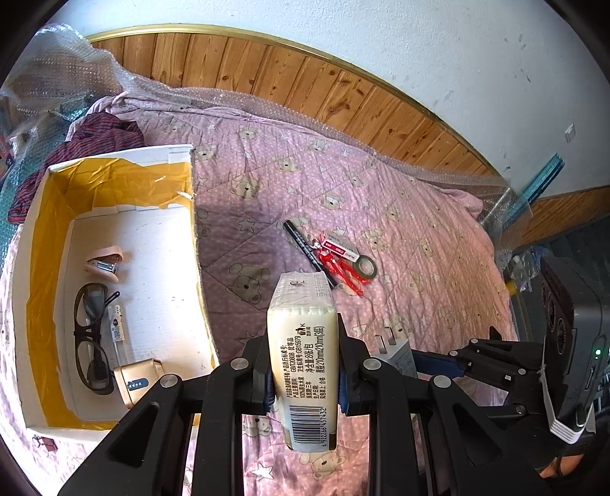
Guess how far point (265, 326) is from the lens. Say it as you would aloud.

Thirty centimetres.

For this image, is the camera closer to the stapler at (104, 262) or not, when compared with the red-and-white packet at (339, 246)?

Yes.

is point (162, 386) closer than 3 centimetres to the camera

No.

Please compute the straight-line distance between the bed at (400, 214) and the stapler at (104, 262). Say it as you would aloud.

Sixty-three centimetres.

